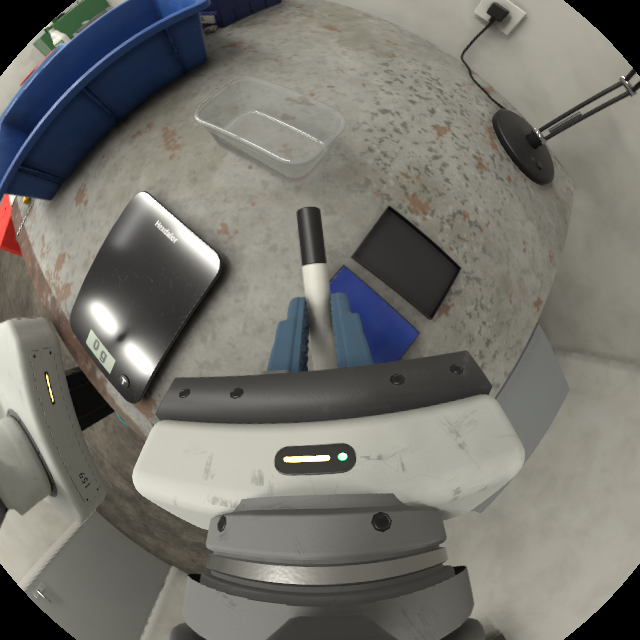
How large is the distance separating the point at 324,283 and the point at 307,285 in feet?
0.04

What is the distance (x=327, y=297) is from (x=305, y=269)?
0.02 meters

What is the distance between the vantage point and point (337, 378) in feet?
0.24

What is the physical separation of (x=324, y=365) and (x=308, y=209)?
105mm

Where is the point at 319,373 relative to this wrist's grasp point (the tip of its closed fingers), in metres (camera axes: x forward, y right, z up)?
(-0.087, 0.000, -0.025)

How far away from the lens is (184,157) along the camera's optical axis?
227 millimetres

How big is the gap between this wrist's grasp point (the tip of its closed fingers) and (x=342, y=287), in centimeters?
8.0

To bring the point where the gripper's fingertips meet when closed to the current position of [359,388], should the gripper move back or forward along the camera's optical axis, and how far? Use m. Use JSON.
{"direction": "back", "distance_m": 0.095}

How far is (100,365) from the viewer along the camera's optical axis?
217mm

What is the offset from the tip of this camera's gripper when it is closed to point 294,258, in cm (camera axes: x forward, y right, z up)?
(8.1, -2.6, 5.6)

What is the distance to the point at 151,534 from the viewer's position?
0.95 meters

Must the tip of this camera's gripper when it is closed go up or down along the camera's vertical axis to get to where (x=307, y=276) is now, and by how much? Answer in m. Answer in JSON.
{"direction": "up", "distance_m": 0.020}

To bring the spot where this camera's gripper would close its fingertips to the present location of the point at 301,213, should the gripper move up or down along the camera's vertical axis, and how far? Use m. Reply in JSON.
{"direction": "up", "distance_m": 0.063}

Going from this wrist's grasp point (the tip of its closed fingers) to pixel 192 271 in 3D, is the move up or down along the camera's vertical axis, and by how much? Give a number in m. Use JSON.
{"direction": "up", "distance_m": 0.041}

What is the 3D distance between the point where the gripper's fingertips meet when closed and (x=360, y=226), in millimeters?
133

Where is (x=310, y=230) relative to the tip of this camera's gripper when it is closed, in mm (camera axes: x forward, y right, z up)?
(-12, -6, 50)

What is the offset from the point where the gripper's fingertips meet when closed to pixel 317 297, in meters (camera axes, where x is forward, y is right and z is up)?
(-0.009, -0.001, 0.006)

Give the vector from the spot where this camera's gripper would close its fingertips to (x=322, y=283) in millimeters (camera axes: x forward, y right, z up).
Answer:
(-9, 2, 15)

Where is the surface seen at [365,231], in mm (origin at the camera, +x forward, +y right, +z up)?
(248, 49, 96)

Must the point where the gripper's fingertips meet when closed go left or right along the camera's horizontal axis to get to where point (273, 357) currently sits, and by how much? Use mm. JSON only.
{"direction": "left", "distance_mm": 20}
